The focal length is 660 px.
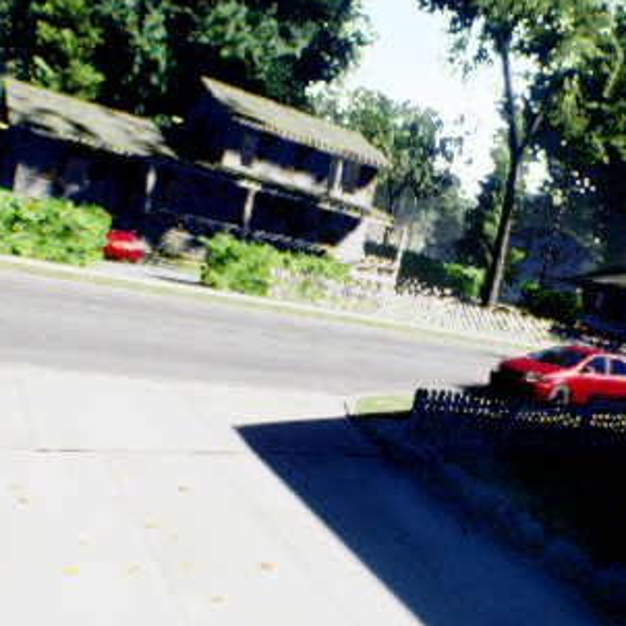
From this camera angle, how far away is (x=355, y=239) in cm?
4674

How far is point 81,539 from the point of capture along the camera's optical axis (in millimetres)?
6030

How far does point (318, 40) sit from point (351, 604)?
57.1 meters

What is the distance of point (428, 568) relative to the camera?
6385mm

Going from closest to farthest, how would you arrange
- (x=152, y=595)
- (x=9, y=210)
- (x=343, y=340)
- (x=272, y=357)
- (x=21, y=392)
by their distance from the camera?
(x=152, y=595), (x=21, y=392), (x=272, y=357), (x=343, y=340), (x=9, y=210)

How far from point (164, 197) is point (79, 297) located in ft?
78.8

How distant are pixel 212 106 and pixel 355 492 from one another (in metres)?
40.7

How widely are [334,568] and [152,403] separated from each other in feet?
15.8

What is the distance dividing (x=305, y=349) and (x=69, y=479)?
10.5 m

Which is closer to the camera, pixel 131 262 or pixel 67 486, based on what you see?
pixel 67 486

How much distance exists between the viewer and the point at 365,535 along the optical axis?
22.8 ft

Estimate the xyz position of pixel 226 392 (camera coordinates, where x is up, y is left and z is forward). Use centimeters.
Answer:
(-141, 136, 1161)

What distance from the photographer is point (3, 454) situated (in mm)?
7602

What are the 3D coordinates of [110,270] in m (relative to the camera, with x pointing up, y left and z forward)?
(1.25, 6.55, 24.73)

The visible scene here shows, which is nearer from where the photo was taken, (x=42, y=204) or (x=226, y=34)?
(x=42, y=204)

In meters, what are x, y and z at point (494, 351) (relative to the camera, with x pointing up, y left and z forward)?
(-1.56, -7.36, 25.85)

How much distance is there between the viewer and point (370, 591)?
579 cm

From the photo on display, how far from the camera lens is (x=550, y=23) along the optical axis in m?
31.2

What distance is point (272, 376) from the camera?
13.6 meters

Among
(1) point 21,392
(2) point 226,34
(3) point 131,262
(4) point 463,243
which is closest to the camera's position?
(1) point 21,392

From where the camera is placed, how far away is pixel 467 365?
2041 centimetres

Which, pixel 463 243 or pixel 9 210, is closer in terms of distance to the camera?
pixel 9 210

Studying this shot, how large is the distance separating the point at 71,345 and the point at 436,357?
11.3m
